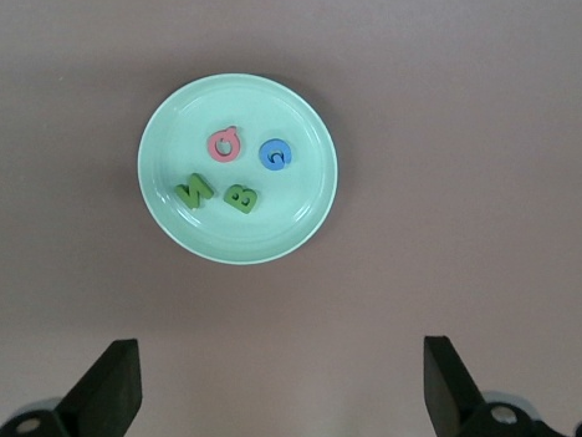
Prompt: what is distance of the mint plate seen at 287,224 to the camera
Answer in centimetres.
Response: Approx. 51.4 centimetres.

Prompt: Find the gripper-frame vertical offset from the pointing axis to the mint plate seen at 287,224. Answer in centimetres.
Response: 3.9 centimetres down.

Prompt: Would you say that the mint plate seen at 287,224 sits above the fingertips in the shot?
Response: Yes.

